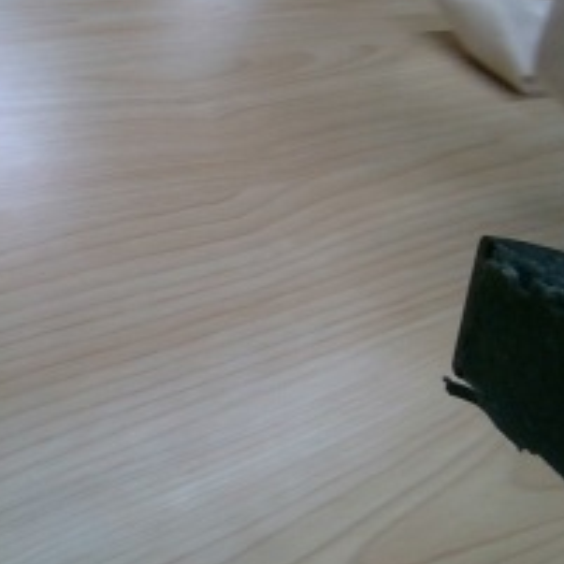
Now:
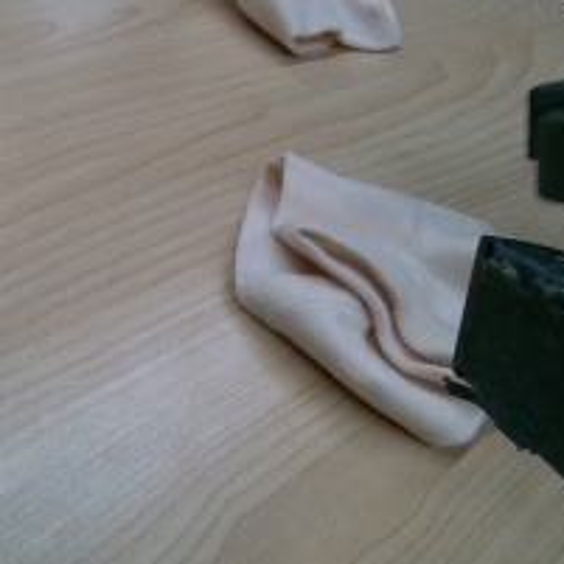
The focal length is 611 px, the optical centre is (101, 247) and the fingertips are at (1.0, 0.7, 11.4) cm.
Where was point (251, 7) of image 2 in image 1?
[480, 49]
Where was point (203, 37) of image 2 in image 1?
[435, 73]
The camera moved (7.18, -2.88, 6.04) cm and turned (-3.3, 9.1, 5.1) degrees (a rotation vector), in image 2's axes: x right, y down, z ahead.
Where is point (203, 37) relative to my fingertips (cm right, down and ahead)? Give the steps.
In image 1: (435, 73)
Lens distortion: small
Corrected for the turn = (435, 73) rotated by (3.3, -9.1, -5.1) degrees = (306, 24)
Parallax in x = 306 - 203 = 103 px
Pixels from centre = 306 - 101 = 205 px
Depth = (focal length · move right - pixels from centre · move ahead) / parallax = (611 · 7.18 - 205 · 6.04) / 103 = (4386.98 - 1238.2) / 103 = 3148.78 / 103 = 30.6 cm
Right of the camera = (x - centre x) · depth / focal length = (203 - 101) · 30.6 / 611 = 5.1 cm
Down from the camera = (y - centre y) · depth / focal length = (37 - 247) · 30.6 / 611 = -10.5 cm
Offset = (right, down, depth) - fingertips = (5.1, -10.5, 30.6) - (1.0, 0.7, 11.4) = (4.1, -11.2, 19.2) cm
Would the fingertips close on that exact spot? no
